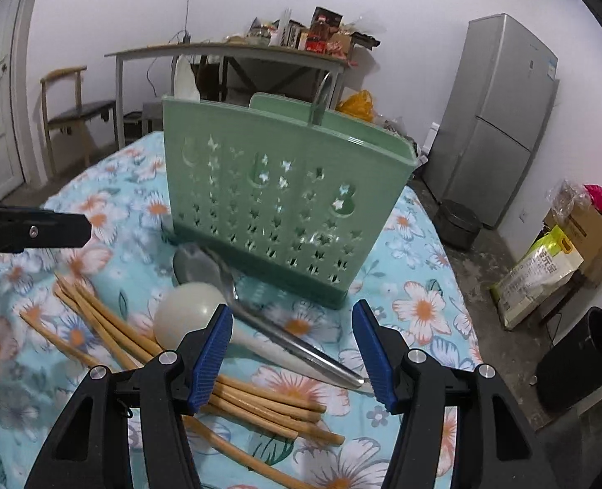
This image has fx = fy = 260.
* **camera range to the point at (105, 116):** 1.1 m.
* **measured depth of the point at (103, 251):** 0.2 m.
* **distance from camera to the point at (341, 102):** 1.7 m.
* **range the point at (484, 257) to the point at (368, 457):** 1.7 m.
